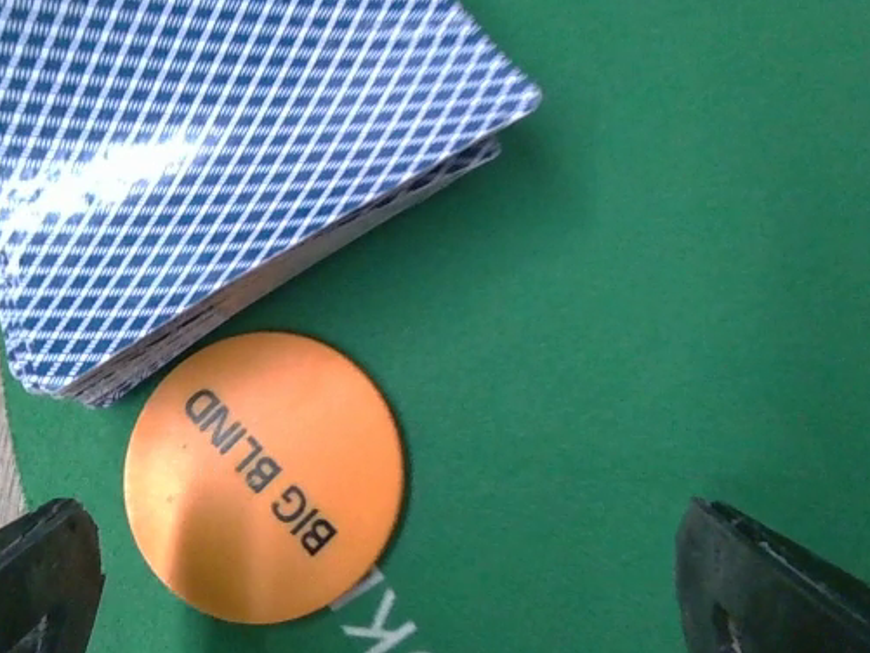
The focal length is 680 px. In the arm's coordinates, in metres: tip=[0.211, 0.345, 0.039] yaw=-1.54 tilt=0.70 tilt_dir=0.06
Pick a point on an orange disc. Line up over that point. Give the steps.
Orange disc: at (266, 455)
Spot straight below the gripper: (390, 533)
Gap right in the image ≈ -0.021 m
Gap up in the image ≈ 0.013 m
Image right, in the arm's axes = (cos(yaw), sin(yaw)) = (cos(-1.54), sin(-1.54)) = (0.031, -1.000)
Image up, in the arm's axes = (-sin(yaw), cos(yaw)) = (1.000, 0.031)
Move = gap right × image right + gap up × image up = -0.021 × (0.031, -1.000) + 0.013 × (1.000, 0.031) = (0.012, 0.021) m
Goal = tip + move = (0.211, 0.345) + (0.012, 0.021) = (0.223, 0.366) m
Length of the move = √(0.012² + 0.021²) = 0.024 m
Lined up before moving (within 0.02 m)? 0.024 ≥ 0.02, so no
